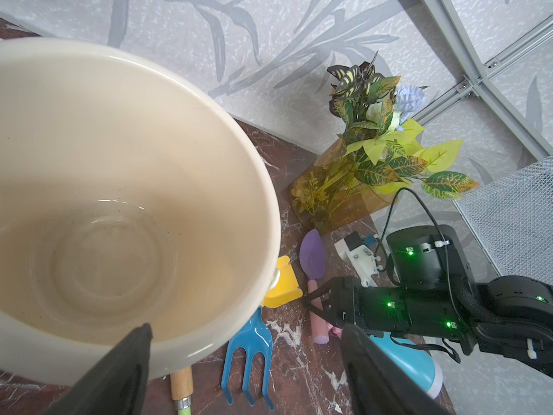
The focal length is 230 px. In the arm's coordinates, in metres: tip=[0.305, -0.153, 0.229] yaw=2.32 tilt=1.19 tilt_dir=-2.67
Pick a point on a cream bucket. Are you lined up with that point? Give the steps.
Cream bucket: at (267, 200)
Spot straight below the gripper: (203, 349)
Offset right in the picture ≈ 0.047 m
Offset up in the picture ≈ 0.108 m
Picture right, in the arm's axes = (cos(yaw), sin(yaw)) = (cos(2.32), sin(2.32)) = (-0.681, 0.732)
Picture up, in the arm's axes = (-sin(yaw), cos(yaw)) = (-0.732, -0.681)
Move = offset right * picture right + offset up * picture up = 0.047 * (-0.681, 0.732) + 0.108 * (-0.732, -0.681) = (-0.111, -0.039) m
New position = tip + move = (0.305, -0.153) + (-0.111, -0.039) = (0.194, -0.192) m
Distance to move = sqrt((-0.111)^2 + (-0.039)^2) = 0.118 m
Lined up (within 0.02 m)? 0.118 >= 0.02, so no
